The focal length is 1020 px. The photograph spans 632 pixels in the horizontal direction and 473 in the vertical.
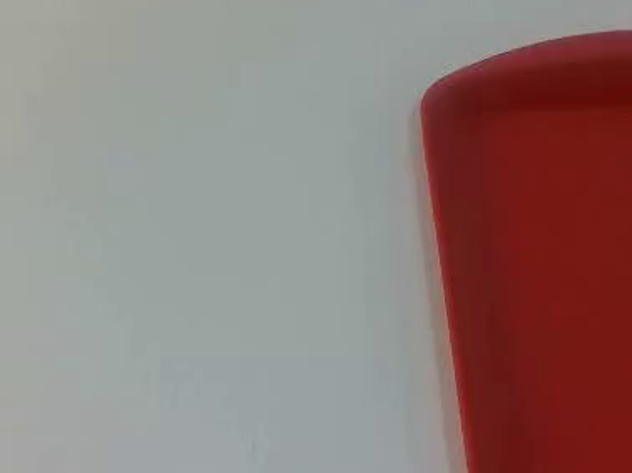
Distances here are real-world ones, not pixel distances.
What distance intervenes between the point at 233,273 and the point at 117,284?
0.06 meters

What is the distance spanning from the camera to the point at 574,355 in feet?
1.58

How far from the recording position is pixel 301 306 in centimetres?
50.1

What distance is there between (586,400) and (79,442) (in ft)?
0.75

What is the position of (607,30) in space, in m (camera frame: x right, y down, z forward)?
(0.166, -0.117, 0.604)

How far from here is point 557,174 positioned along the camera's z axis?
1.857 ft

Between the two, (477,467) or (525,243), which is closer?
(477,467)

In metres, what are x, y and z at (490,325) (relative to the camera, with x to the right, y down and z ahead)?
(0.084, 0.043, 0.494)

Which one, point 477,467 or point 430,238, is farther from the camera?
point 430,238

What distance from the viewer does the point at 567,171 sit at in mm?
568

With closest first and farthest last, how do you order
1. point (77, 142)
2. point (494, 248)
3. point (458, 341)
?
1. point (458, 341)
2. point (494, 248)
3. point (77, 142)

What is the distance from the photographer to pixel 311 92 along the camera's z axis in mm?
612

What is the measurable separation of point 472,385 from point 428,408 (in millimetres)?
23

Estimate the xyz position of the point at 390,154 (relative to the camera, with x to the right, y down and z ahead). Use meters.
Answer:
(0.041, -0.045, 0.576)

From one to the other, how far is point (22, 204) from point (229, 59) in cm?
16.4

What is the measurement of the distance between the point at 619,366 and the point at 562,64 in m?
0.19

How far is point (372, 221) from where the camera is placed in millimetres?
541

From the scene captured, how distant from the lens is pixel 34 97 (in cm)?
60.6

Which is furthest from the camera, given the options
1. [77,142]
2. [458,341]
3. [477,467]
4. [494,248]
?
[77,142]

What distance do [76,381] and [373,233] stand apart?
0.560 feet

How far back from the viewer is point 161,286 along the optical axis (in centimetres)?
50.9

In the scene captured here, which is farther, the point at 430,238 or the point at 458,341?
the point at 430,238

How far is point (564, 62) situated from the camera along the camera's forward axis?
0.59 metres
